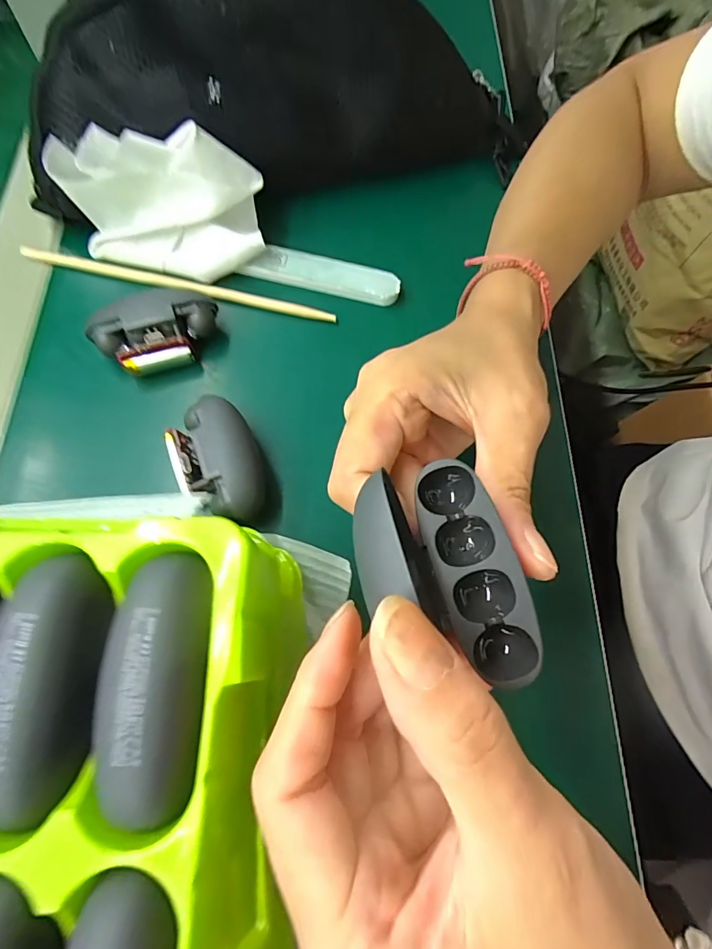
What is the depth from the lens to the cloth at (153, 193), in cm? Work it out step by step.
Opposite edges: (50, 179), (263, 179)
Physical span across the line of sight ≈ 12.0 cm
Apparent span = 263 - 50 = 213 px
Focal length ≈ 440 px
Distance from the camera = focal length · physical span / apparent span = 440 · 12.0 / 213 = 24.8 cm
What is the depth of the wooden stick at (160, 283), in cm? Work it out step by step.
Opposite edges: (21, 252), (336, 318)
Physical span across the line of sight ≈ 19.2 cm
Apparent span = √((336 - 21)² + (318 - 252)²) = 322 px
Distance from the camera = focal length · physical span / apparent span = 440 · 19.2 / 322 = 26.2 cm
